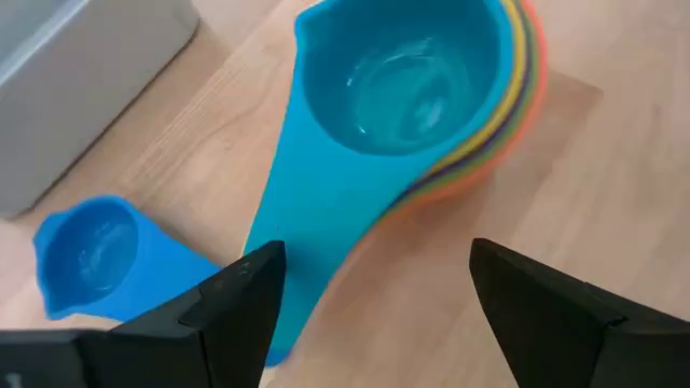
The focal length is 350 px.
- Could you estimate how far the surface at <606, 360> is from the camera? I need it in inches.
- 2.3 in
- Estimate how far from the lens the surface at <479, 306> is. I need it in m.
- 0.139 m
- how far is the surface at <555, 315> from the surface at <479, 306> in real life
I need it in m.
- 0.074 m
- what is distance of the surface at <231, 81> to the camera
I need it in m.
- 0.207 m
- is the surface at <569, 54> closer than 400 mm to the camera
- yes
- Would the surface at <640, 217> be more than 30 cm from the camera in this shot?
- no
